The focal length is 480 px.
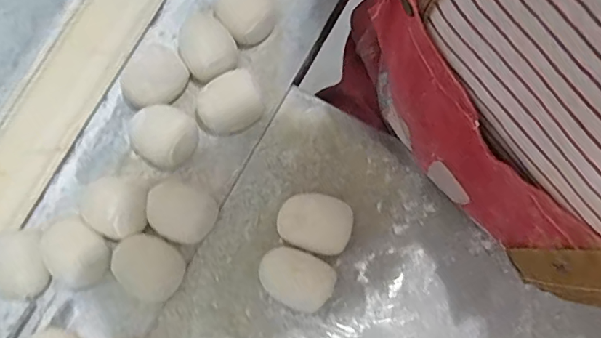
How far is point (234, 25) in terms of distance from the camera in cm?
50.5

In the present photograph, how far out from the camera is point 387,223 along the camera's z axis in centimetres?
47.2

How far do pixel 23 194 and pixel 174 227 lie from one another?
0.161m

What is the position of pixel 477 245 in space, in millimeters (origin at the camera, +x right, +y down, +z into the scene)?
(175, 75, 472)

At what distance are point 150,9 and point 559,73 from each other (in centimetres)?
40.6

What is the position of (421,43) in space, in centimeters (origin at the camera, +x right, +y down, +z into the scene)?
(8.2, -8.5, 32.8)

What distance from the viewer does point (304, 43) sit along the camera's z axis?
0.505m

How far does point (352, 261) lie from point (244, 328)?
120mm

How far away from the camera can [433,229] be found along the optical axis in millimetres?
472

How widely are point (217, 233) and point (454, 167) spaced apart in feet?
0.755

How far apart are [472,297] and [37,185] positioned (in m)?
0.441

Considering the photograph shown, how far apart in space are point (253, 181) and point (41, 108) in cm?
22.4

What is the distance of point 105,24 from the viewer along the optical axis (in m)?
0.498

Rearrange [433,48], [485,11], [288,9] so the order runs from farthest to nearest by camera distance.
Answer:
1. [288,9]
2. [433,48]
3. [485,11]

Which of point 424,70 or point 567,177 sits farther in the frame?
point 424,70

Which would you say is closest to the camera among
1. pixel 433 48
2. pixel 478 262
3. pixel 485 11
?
pixel 485 11

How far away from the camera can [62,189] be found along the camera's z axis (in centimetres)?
47.6

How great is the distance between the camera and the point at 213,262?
1.513 feet

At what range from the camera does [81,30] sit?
1.627ft

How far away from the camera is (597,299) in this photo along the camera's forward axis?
0.284 metres

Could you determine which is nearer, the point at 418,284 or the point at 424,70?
the point at 424,70

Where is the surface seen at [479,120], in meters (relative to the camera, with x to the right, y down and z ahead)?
(0.116, -0.032, 0.312)

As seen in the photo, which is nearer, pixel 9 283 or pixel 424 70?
pixel 424 70
